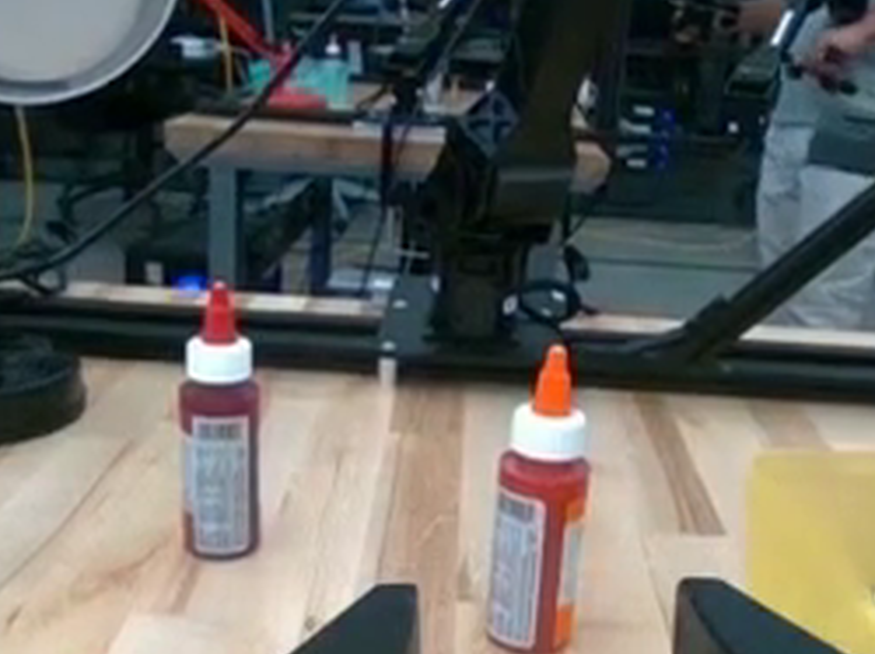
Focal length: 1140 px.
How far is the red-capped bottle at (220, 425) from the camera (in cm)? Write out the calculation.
Real size: about 12.0 cm
Endpoints: (220, 285), (220, 557)
Size in pixels = 557 - 285 = 272 px
Depth = focal length * real size / size in pixels = 1140 * 12.0 / 272 = 50.3 cm
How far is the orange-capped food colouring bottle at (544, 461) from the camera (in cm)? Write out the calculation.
Real size: about 12.0 cm
Endpoints: (526, 652), (556, 346)
Size in pixels = sqrt((556 - 526)^2 + (652 - 346)^2) = 307 px
Depth = focal length * real size / size in pixels = 1140 * 12.0 / 307 = 44.6 cm
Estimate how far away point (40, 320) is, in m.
0.783
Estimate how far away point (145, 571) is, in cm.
49.0
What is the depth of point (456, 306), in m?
0.755
